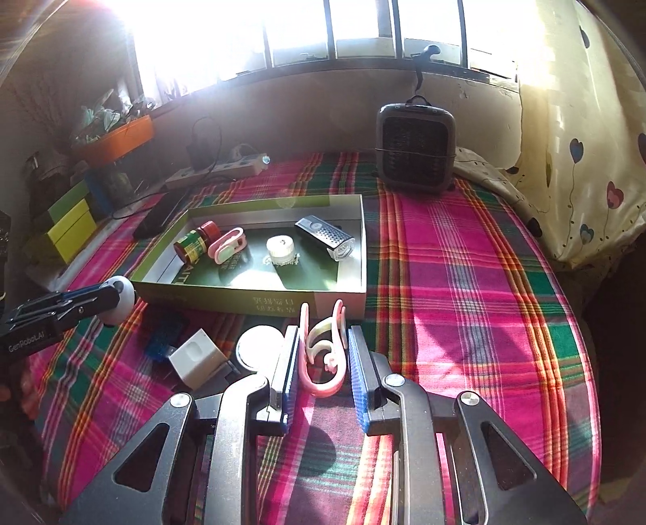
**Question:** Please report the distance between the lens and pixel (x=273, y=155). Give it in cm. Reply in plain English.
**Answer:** From the lens, pixel (x=273, y=155) is about 53.3 cm away.

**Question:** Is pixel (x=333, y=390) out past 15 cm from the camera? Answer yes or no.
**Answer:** no

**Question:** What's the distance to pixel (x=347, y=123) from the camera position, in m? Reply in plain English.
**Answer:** From the viewpoint of this photo, pixel (x=347, y=123) is 0.458 m away.

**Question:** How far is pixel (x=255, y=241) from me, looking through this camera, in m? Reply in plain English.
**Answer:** The range from the camera to pixel (x=255, y=241) is 0.284 m.

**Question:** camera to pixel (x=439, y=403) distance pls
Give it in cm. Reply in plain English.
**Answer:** Looking through the camera, pixel (x=439, y=403) is about 6.7 cm away.

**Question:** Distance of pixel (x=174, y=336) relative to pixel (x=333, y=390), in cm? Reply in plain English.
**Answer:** Measured point to point, pixel (x=333, y=390) and pixel (x=174, y=336) are 15.9 cm apart.

